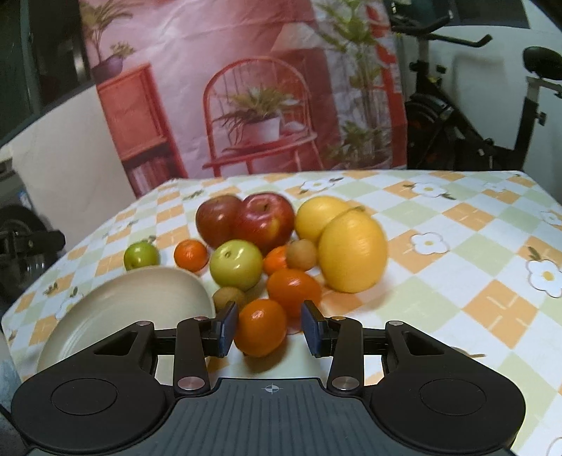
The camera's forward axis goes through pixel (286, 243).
- Relative to the camera, where is the green apple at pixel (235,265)? Axes are x right, y down, z forward; units are mm.
= (-28, 16, 212)
